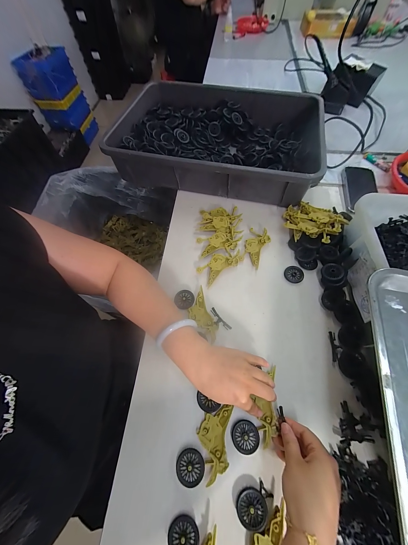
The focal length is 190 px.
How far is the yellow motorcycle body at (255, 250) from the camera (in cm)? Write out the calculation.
Endpoints: (266, 229), (251, 262)
Real span ≈ 8.0 cm
Apparent span = √((266 - 251)² + (262 - 229)²) = 36 px
Depth = focal length · real span / apparent span = 190 · 8.0 / 36 = 42.2 cm
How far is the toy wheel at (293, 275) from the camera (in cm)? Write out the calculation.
Endpoints: (283, 274), (304, 274)
Real span ≈ 4.2 cm
Apparent span = 304 - 283 = 21 px
Depth = focal length · real span / apparent span = 190 · 4.2 / 21 = 38.0 cm
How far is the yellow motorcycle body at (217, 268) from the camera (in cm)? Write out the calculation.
Endpoints: (207, 282), (243, 254)
Real span ≈ 9.7 cm
Apparent span = √((243 - 207)² + (282 - 254)²) = 46 px
Depth = focal length · real span / apparent span = 190 · 9.7 / 46 = 40.1 cm
